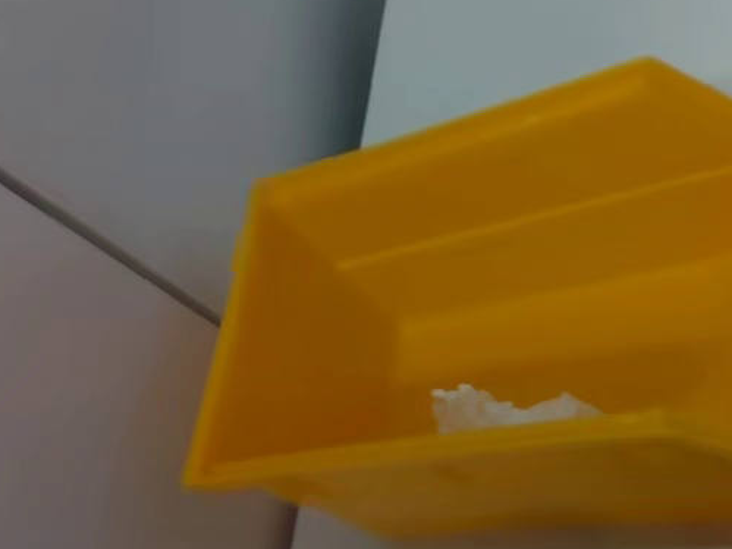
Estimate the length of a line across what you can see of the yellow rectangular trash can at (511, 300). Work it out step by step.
True span ≈ 16.8 cm
Edges: (502, 107), (522, 526)
Span in the image = sqrt((522 - 502)^2 + (526 - 107)^2) = 419 px
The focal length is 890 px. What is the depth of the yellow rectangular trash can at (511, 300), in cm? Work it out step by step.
Distance = focal length * true span / span in the image = 890 * 16.8 / 419 = 35.7 cm
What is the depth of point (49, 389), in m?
0.354
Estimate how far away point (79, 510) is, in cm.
35.4
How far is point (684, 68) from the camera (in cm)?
46.1
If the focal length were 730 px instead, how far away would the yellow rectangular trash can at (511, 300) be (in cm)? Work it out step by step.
Distance = focal length * true span / span in the image = 730 * 16.8 / 419 = 29.3 cm
